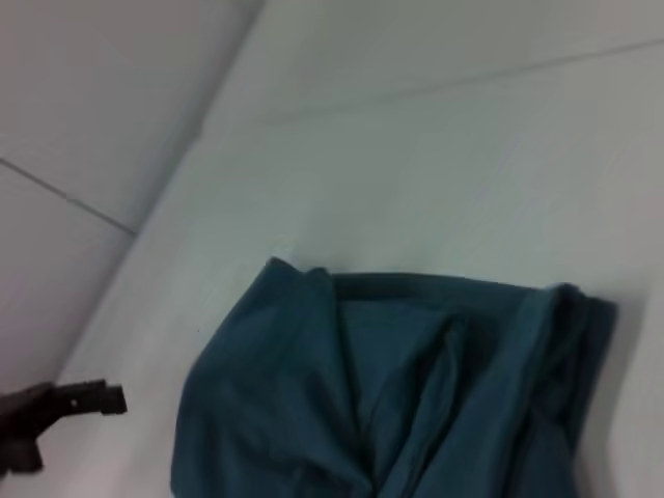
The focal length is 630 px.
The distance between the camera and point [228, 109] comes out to 922 mm.
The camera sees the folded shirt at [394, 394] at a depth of 374 mm.
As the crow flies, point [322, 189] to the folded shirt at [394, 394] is 284 mm.
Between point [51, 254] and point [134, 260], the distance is 106 mm.
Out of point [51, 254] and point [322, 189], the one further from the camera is point [51, 254].
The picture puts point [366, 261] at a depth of 501 mm.
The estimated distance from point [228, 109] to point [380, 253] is 514 mm.
